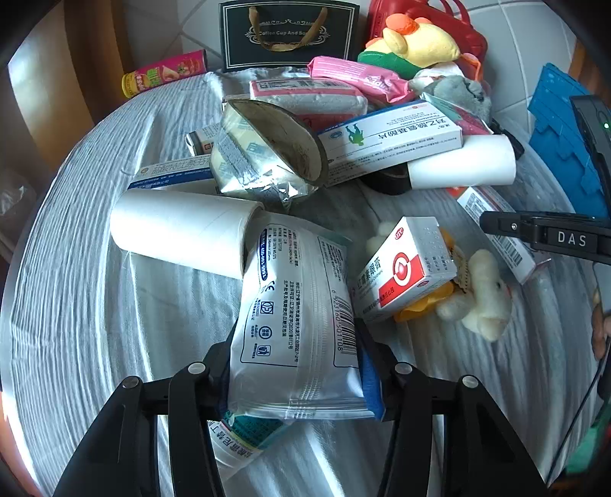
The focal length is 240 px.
How far does the camera sit from pixel <327, 416>? In cm, please. Round it. Approx. 8 centimeters.
Distance of pixel <466, 255> from the lens? In cm, please. Round it. Approx. 16 centimeters.
Taking pixel <237, 453> as the reference, how far behind it is pixel <165, 180> in depth? In cm, please. Round it. Approx. 8 centimeters.
Has pixel <314, 401> got more than 10 centimeters of space between it and the camera? Reply YES or NO. NO.
How far apart, point to point, are pixel <237, 453> and pixel <314, 401>? In cm, please. Round it. Approx. 4 centimeters.
Quick check: how far is pixel <466, 255> from pixel <500, 232>? In cm, please. Round it. Approx. 4 centimeters.
Guess how far pixel <500, 232> is from the lens. In cm, please. Round it. Approx. 13 centimeters.
Tell me the distance from the viewpoint to pixel <195, 377>. In cm, please. Round it. Approx. 7 centimeters.
